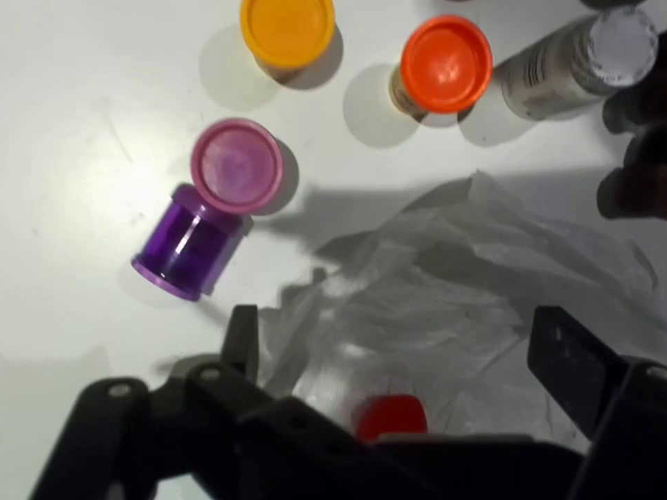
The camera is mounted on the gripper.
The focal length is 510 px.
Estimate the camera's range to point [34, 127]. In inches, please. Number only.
12.1
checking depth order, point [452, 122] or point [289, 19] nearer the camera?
point [289, 19]
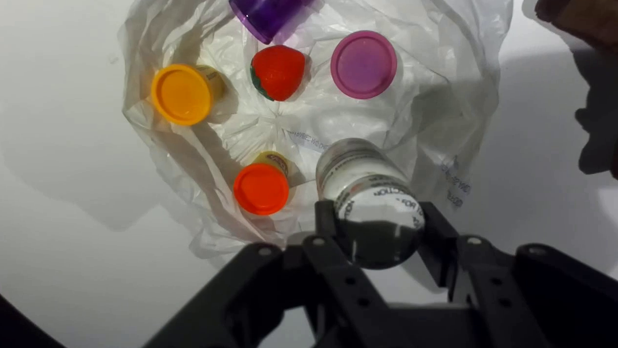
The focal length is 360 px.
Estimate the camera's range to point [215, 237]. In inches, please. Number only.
12.1
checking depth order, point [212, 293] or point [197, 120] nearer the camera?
point [212, 293]
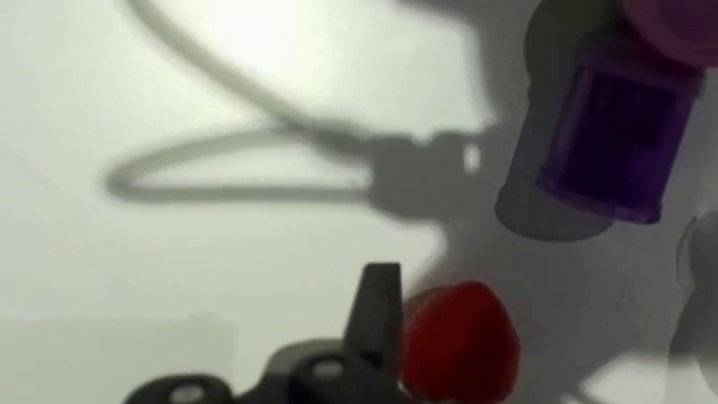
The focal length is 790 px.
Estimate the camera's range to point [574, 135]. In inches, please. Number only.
10.3
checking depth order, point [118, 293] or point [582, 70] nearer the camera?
point [582, 70]
